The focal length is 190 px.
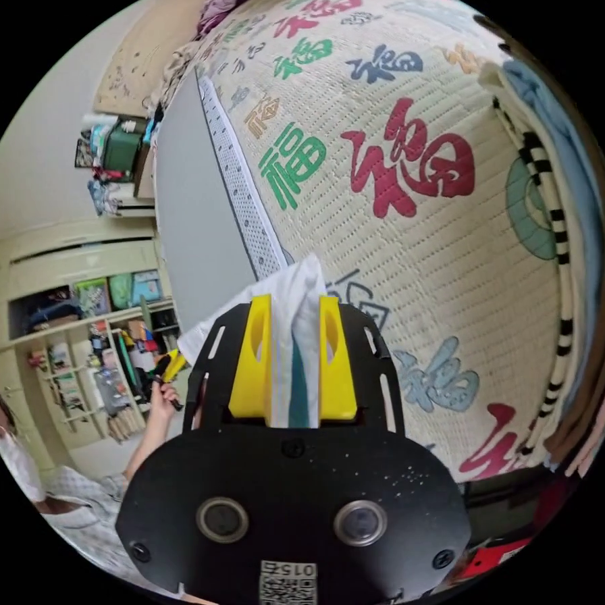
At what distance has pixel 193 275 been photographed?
43.5cm

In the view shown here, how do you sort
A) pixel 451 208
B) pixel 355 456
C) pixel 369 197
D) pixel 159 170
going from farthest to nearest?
1. pixel 159 170
2. pixel 369 197
3. pixel 451 208
4. pixel 355 456

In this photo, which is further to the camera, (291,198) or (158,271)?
(158,271)

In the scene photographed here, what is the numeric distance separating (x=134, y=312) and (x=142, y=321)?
0.148 metres

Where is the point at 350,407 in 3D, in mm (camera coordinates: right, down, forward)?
(17, 37, 61)

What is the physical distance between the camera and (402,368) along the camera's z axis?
0.606 feet

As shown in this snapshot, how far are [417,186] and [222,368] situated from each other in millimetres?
209

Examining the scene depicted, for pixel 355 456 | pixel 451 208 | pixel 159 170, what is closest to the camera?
pixel 355 456

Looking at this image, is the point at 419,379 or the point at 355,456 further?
the point at 419,379

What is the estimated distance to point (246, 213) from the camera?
27.8 centimetres

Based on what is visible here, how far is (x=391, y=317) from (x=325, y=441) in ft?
0.540

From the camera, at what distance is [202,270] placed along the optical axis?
1.304 ft

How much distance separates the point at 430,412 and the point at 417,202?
225 mm

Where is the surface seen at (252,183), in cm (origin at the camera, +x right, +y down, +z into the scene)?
(-7.9, -19.0, 26.7)

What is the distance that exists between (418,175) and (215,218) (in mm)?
344

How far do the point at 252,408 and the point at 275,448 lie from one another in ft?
0.061

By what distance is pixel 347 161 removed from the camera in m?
0.175

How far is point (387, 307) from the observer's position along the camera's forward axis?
7.31 inches

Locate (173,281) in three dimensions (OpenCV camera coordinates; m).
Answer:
(-0.452, -0.075, 0.575)

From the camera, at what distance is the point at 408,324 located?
0.576ft

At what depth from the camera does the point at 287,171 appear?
0.226 m

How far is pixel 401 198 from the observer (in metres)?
0.154

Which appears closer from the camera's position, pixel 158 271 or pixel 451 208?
pixel 451 208
